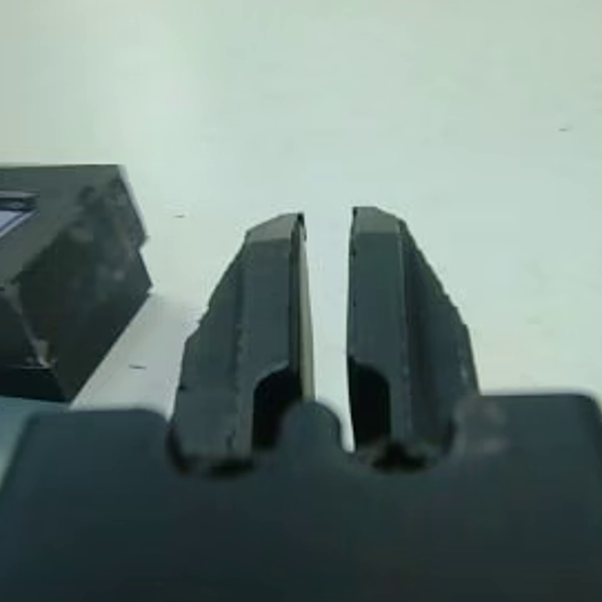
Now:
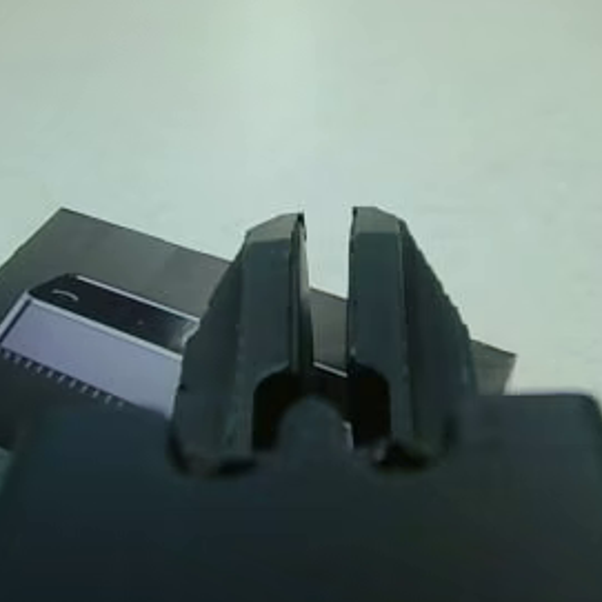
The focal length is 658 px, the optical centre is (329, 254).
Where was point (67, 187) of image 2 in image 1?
out of view
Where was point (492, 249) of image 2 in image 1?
[201, 159]
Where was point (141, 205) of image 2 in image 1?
out of view
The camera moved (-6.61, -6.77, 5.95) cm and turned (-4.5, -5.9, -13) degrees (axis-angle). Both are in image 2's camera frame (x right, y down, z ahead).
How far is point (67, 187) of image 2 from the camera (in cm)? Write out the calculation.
Match in image 1: out of view, so can't triangulate
Depth by eye ≈ 24.1 cm
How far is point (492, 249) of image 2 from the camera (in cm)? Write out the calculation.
Match in image 1: (201, 159)
Lens distortion: small
Corrected for the turn = (201, 159) rotated by (4.5, 5.9, 13) degrees = (299, 89)
Parallax in x = 299 − 492 = -193 px
Pixels from centre = 299 − 329 = -30 px
Depth = (focal length × move right − pixels from centre × move ahead) ÷ parallax = (658 × (-6.61) − (-30) × 5.95) ÷ (-193) = (-4349.38 − (-178.5)) ÷ (-193) = -4170.88 ÷ (-193) = 21.6 cm
